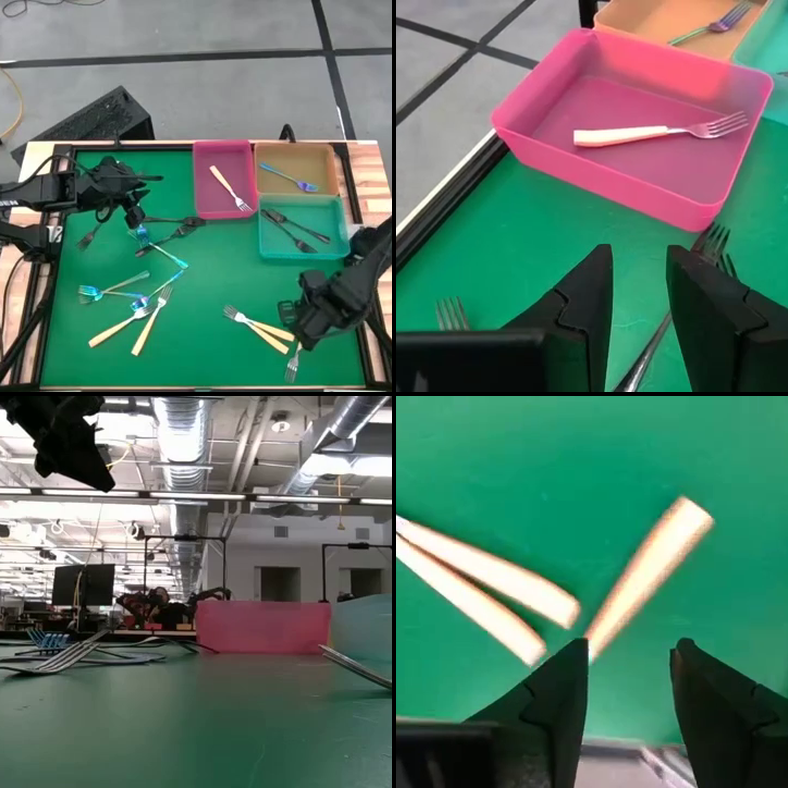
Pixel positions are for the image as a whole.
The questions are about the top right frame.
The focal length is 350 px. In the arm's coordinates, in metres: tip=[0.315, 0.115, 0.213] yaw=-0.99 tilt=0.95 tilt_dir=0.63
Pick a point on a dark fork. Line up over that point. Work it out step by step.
Dark fork: pixel (645, 359)
Spot straight below the gripper: (639, 371)
Error right in the image ~ 0.005 m
Error up in the image ~ 0.008 m
Image right, in the arm's axes = (cos(yaw), sin(yaw)) = (cos(-0.99), sin(-0.99)) = (0.549, -0.836)
Image up, in the arm's axes = (-sin(yaw), cos(yaw)) = (0.836, 0.549)
Move = error right * image right + error up * image up = 0.005 * (0.549, -0.836) + 0.008 * (0.836, 0.549) = (0.009, 0.000) m
Target = tip + move = (0.315, 0.115) + (0.009, 0.000) = (0.324, 0.115) m
Length of the move = sqrt(0.009**2 + 0.000**2) = 0.009 m
Already lined up (within 0.02 m)? 0.009 < 0.02, so yes
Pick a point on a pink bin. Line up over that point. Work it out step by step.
Pink bin: pixel (608, 107)
Spot straight below the gripper: (639, 371)
Error right in the image ~ -0.024 m
Error up in the image ~ 0.309 m
Image right, in the arm's axes = (cos(yaw), sin(yaw)) = (cos(-0.99), sin(-0.99)) = (0.549, -0.836)
Image up, in the arm's axes = (-sin(yaw), cos(yaw)) = (0.836, 0.549)
Move = error right * image right + error up * image up = -0.024 * (0.549, -0.836) + 0.309 * (0.836, 0.549) = (0.245, 0.190) m
Target = tip + move = (0.315, 0.115) + (0.245, 0.190) = (0.560, 0.305) m
Length of the move = sqrt(0.245**2 + 0.190**2) = 0.310 m
Already lined up (within 0.02 m)? 0.310 >= 0.02, so no
